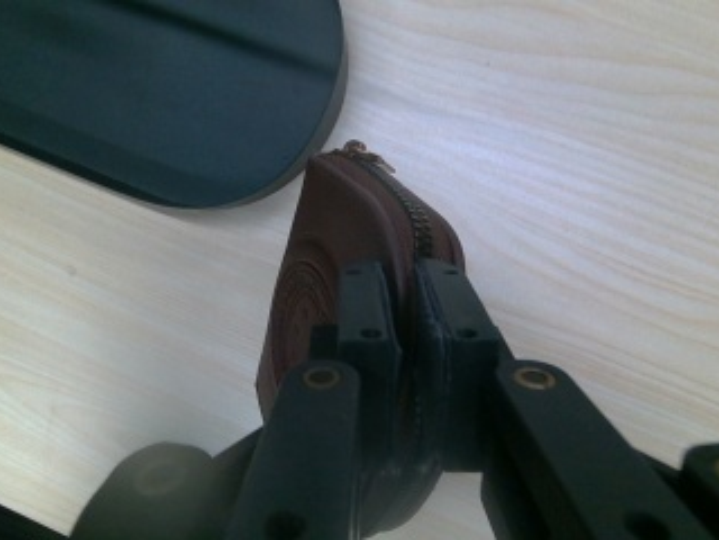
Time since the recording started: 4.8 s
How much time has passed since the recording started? 4.8 seconds have passed since the recording started.
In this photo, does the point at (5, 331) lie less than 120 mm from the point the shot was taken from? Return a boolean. False
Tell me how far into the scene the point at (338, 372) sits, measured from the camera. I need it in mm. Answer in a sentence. The estimated depth of the point at (338, 372) from the camera is 75 mm.
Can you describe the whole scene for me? The view looks down on a pale surface with a wood-grain pattern. A dark two-jawed gripper comes in from the bottom and holds a brown pouch with a metal zipper. Part of a dark, smooth object with a rounded end is visible at the upper left.
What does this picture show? A dark robotic gripper is closed around a brown zippered pouch above a light wood-grain surface, with a dark rounded object nearby.
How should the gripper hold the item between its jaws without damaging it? It should squeeze gently across the soft sides and keep the jaws from catching on the zipper.
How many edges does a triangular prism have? A triangular prism has nine edges.
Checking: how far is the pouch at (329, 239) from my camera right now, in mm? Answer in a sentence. In this image, the depth of the pouch at (329, 239) is roughly 169 mm.
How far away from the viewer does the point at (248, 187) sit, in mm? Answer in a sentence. The point at (248, 187) has a depth from the camera of 233 mm.
